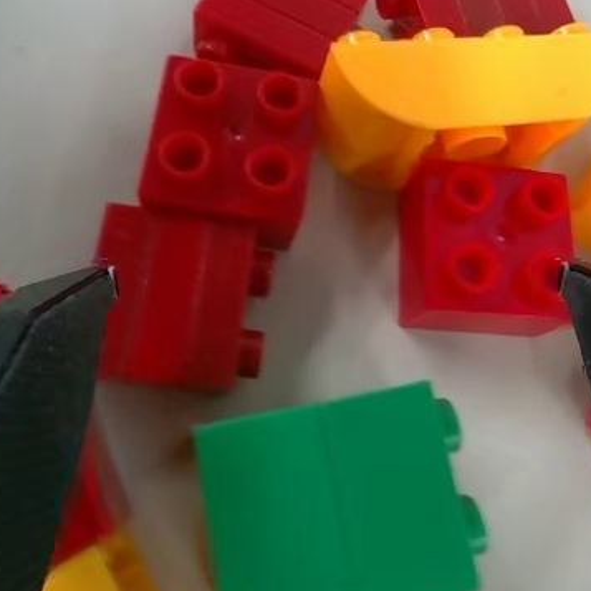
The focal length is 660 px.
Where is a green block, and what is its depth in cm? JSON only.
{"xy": [340, 518], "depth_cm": 9.8}
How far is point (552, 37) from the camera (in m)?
0.133
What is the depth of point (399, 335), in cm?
14.1
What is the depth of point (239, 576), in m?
0.094
